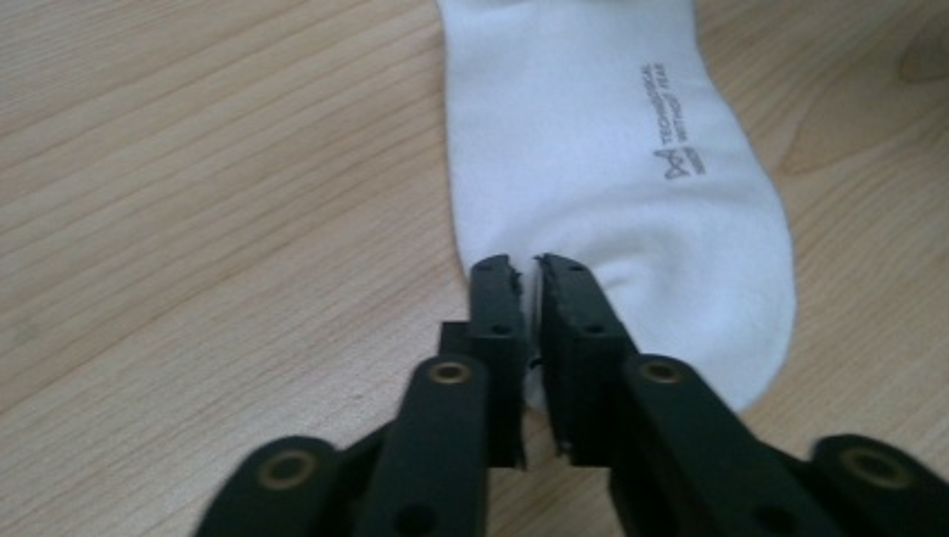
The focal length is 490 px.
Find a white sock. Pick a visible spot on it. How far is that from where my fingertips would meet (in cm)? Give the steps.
Where the fingertips would meet: pixel (516, 301), depth: about 11.4 cm
White sock: pixel (607, 175), depth: about 11.3 cm
Forward = object depth - fingertip depth = 11.3 - 11.4 = -0.1 cm
Right of the fingertips: about 2.1 cm
Down from the fingertips: about -2.9 cm
Total distance = sqrt(forward^2 + right^2 + down^2) = sqrt((-0.1)^2 + 2.1^2 + (-2.9)^2) = 3.6 cm
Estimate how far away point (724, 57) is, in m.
0.150
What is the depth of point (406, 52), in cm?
14.9
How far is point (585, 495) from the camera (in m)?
0.104
